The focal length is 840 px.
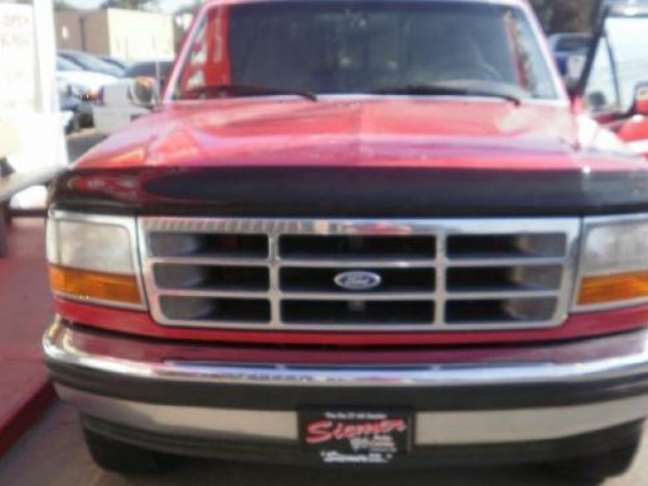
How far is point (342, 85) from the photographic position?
385 centimetres

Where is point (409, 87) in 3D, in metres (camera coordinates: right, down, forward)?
(0.38, -0.70, 3.76)

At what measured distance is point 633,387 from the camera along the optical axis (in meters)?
2.57

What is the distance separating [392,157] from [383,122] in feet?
1.77

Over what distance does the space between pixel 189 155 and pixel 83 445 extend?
1720 mm

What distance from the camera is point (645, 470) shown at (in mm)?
3462

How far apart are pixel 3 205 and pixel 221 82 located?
9.83 ft

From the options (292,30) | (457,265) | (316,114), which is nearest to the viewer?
(457,265)

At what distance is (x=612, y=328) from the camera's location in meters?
2.64

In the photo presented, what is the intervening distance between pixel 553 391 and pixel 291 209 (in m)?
0.95

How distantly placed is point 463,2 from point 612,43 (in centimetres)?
186

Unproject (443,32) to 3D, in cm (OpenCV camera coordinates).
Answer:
(58, -101, 402)

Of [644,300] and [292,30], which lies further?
[292,30]

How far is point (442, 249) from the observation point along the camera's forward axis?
2480 mm

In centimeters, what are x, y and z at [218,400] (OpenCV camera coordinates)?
(-31, 47, 253)

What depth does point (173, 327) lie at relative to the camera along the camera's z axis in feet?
8.68

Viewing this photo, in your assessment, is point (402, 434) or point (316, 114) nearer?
point (402, 434)

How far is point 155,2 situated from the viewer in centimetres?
7479

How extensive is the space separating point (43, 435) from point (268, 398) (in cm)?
182

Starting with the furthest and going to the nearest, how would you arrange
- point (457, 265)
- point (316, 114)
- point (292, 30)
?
1. point (292, 30)
2. point (316, 114)
3. point (457, 265)

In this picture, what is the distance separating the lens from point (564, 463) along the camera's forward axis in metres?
3.21

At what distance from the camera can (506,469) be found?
3464 mm

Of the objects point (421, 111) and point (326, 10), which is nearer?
point (421, 111)
